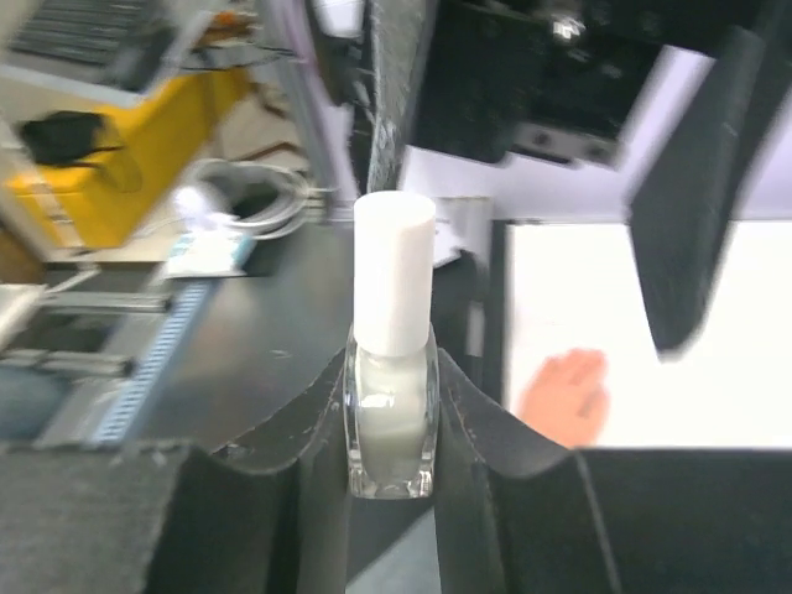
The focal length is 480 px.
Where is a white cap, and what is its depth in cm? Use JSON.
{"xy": [394, 222], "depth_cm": 8.9}
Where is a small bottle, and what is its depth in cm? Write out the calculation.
Location: (391, 390)
Edges: (387, 192), (393, 498)
Span in pixels = sqrt((393 - 387)^2 + (498 - 192)^2) = 306 px
True span ≈ 6.8 cm
Distance from the camera = focal length * true span / span in pixels = 480 * 6.8 / 306 = 10.7 cm
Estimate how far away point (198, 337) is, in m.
0.74
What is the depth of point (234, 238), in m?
0.80
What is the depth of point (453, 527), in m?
0.07
